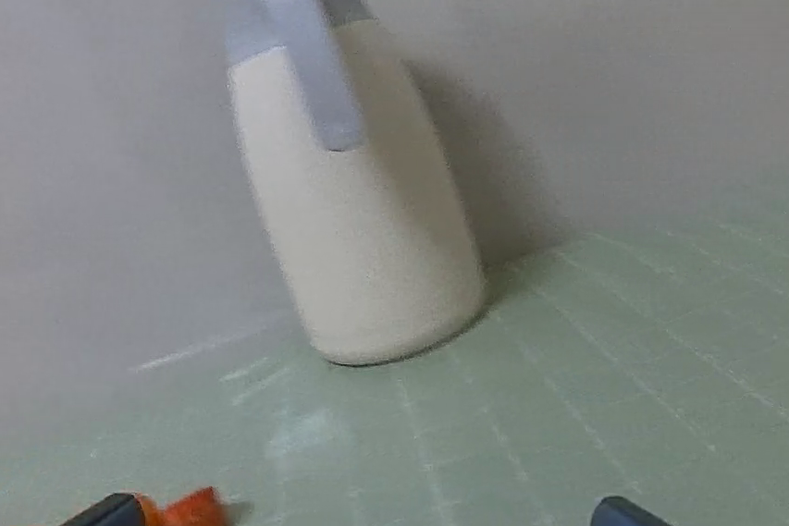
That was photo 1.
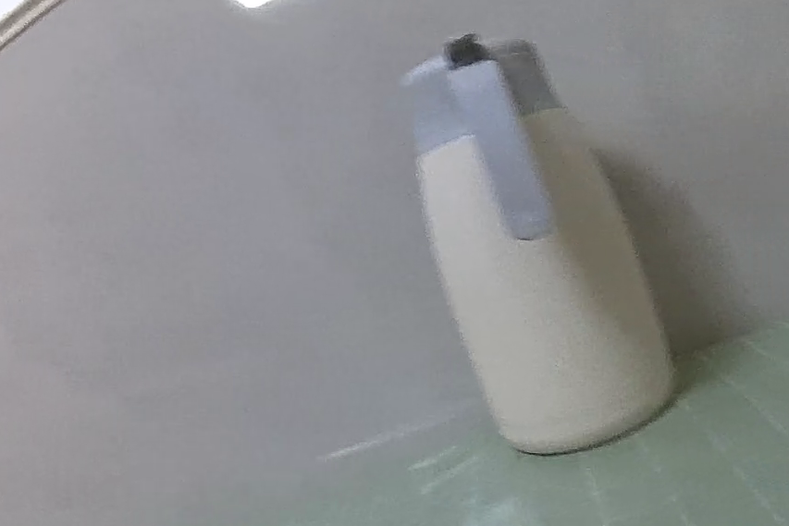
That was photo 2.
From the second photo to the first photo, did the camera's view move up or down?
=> down
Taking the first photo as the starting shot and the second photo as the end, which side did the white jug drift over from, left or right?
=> left
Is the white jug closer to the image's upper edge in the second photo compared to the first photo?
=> no
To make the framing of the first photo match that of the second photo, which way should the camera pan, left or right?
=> left
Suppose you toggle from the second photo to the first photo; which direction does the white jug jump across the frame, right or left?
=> left
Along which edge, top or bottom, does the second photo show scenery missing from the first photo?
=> top
